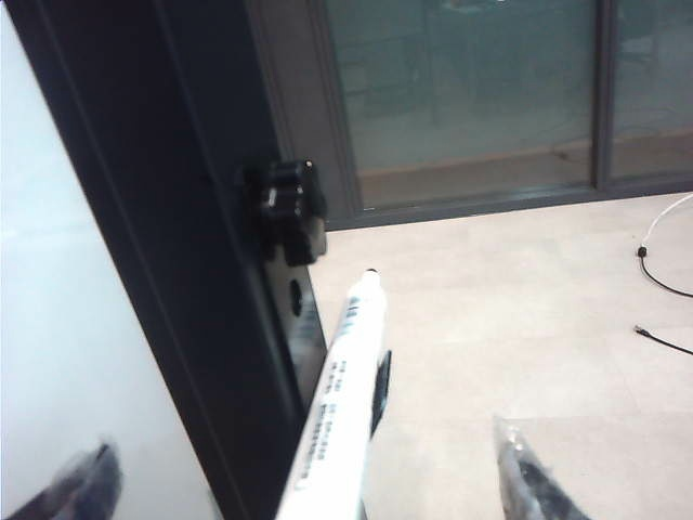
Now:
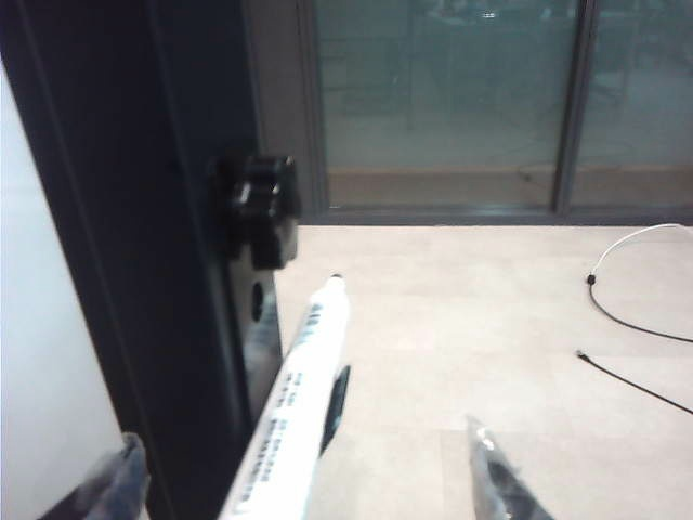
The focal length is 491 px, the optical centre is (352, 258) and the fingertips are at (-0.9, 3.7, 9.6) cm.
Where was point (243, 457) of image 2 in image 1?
[299, 441]
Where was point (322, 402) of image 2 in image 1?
[368, 386]
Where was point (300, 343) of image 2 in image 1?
[342, 335]
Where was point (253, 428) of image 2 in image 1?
[306, 415]
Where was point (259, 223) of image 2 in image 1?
[287, 223]
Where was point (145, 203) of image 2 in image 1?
[184, 215]
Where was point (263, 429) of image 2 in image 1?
[315, 414]
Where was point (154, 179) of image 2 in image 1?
[189, 193]
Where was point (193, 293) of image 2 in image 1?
[236, 293]
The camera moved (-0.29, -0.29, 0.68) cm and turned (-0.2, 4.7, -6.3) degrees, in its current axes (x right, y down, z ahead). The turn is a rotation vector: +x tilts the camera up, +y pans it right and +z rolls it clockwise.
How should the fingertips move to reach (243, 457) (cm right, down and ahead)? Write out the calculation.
Same point in image 1: (299, 441)
Lens distortion: small
Without the rotation = (299, 441) rotated by (0.2, -4.7, 6.3) degrees = (238, 432)
Disparity in y = 432 - 457 = -25 px
Pixels from centre = 432 - 258 = 174 px
Depth = (focal length * move down - pixels from centre * move ahead) / disparity = (491 * (-0.29) - 174 * 0.68) / (-25) = (-142.39 - 118.32) / (-25) = -260.71 / (-25) = 10.4 cm
Right of the camera = (x - centre x) * depth / focal length = (243 - 352) * 10.4 / 491 = -2.3 cm
Down from the camera = (y - centre y) * depth / focal length = (457 - 258) * 10.4 / 491 = 4.2 cm
From the fingertips = (right, down, depth) - fingertips = (-2.3, 4.2, 10.4) - (-0.9, 3.7, 9.6) = (-1.4, 0.5, 0.8) cm
Would closing now pinch that exact spot? yes
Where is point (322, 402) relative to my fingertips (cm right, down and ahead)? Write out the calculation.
Same point in image 1: (368, 386)
Lens distortion: small
Without the rotation = (368, 386) rotated by (0.2, -4.7, 6.3) degrees = (314, 383)
Disparity in y = 383 - 402 = -19 px
Pixels from centre = 383 - 258 = 125 px
Depth = (focal length * move down - pixels from centre * move ahead) / disparity = (491 * (-0.29) - 125 * 0.68) / (-19) = (-142.39 - 85) / (-19) = -227.39 / (-19) = 12.0 cm
Right of the camera = (x - centre x) * depth / focal length = (322 - 352) * 12.0 / 491 = -0.7 cm
Down from the camera = (y - centre y) * depth / focal length = (402 - 258) * 12.0 / 491 = 3.5 cm
From the fingertips = (right, down, depth) - fingertips = (-0.7, 3.5, 12.0) - (-0.9, 3.7, 9.6) = (0.2, -0.2, 2.4) cm
Would closing now pinch that exact spot? no
